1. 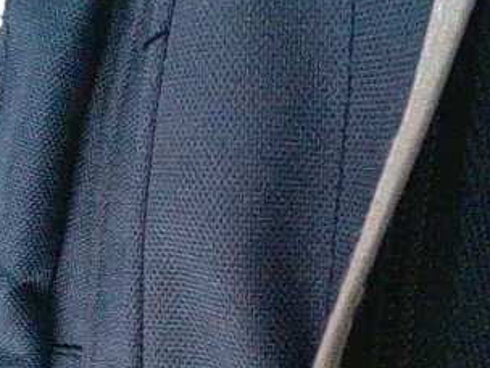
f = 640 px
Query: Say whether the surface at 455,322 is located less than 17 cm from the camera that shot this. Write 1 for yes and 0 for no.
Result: 1
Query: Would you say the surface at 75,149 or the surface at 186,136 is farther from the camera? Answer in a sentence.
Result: Of the two, the surface at 75,149 and the surface at 186,136, the farther is the surface at 75,149.
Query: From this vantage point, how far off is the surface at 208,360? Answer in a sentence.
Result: The camera's distance to the surface at 208,360 comes out to 9.1 cm.
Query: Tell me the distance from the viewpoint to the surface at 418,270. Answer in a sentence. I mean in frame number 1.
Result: From where the picture was taken, the surface at 418,270 is about 8.3 cm away.
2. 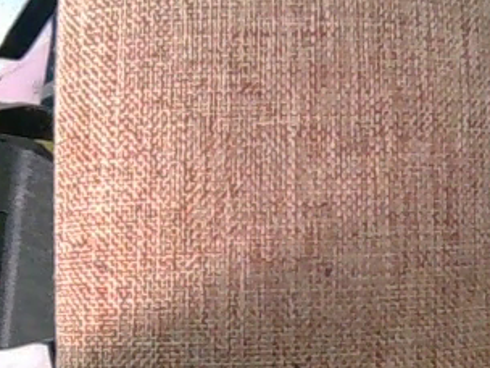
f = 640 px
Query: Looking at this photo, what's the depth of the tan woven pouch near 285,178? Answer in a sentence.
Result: The camera's distance to the tan woven pouch near 285,178 comes out to 7.2 cm.
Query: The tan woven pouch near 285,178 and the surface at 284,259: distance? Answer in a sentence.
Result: A string stretched from the tan woven pouch near 285,178 to the surface at 284,259 would measure 0.9 cm.
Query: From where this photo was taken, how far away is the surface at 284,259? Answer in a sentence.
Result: From the look of it, the surface at 284,259 is 7.1 cm from the camera.
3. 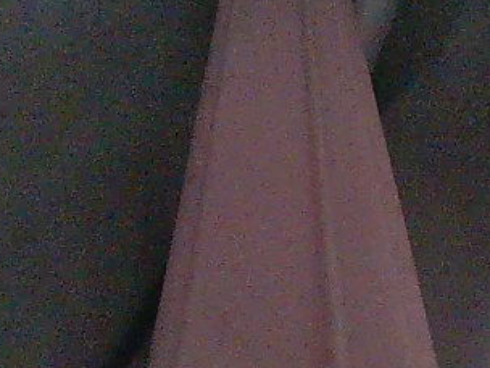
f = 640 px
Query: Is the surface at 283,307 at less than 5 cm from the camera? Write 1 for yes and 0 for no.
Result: 0
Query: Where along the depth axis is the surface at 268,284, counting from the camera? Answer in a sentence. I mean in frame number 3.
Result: The surface at 268,284 sits 7.8 cm from the camera.
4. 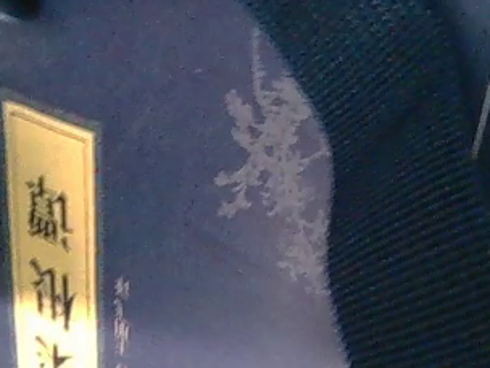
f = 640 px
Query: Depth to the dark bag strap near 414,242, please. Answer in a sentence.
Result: The camera depth at the dark bag strap near 414,242 is 7.9 cm.
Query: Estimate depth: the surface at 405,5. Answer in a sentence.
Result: The camera depth at the surface at 405,5 is 8.5 cm.
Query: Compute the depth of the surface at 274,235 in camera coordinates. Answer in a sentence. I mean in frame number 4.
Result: The camera is separated from the surface at 274,235 by 11.0 cm.
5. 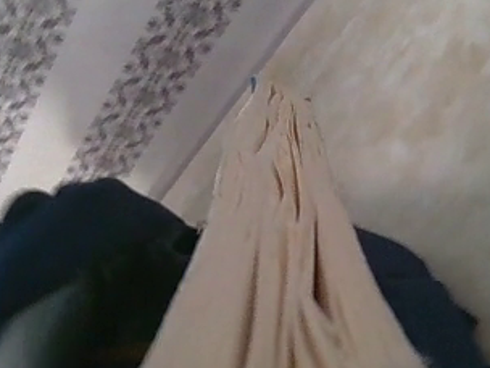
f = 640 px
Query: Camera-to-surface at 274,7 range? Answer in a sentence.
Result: The camera sees the surface at 274,7 at a depth of 63.1 cm.
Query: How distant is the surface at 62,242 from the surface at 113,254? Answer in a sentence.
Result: The actual distance between the surface at 113,254 and the surface at 62,242 is close to 2.4 cm.
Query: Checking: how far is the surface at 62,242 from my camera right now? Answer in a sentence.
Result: The surface at 62,242 lies at roughly 29.9 cm from the camera.
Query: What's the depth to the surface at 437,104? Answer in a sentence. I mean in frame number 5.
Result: The surface at 437,104 has a depth from the camera of 39.5 cm.
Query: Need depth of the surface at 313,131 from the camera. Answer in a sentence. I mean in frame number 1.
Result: From the look of it, the surface at 313,131 is 8.6 cm from the camera.
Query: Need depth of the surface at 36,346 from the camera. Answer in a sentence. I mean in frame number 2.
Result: Looking through the camera, the surface at 36,346 is about 45.5 cm away.
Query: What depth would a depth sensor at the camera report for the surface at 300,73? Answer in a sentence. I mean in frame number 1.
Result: From the look of it, the surface at 300,73 is 8.7 cm from the camera.
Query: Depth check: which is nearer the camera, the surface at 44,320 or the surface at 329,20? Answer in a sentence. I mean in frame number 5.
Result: Of the surface at 44,320 and the surface at 329,20, the shallower in depth is the surface at 44,320.
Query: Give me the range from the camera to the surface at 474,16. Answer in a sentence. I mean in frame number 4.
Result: The camera is separated from the surface at 474,16 by 8.2 cm.
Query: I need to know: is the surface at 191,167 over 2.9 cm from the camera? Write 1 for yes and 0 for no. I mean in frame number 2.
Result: 1
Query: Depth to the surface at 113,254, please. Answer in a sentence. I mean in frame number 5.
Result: The surface at 113,254 has a depth from the camera of 30.4 cm.
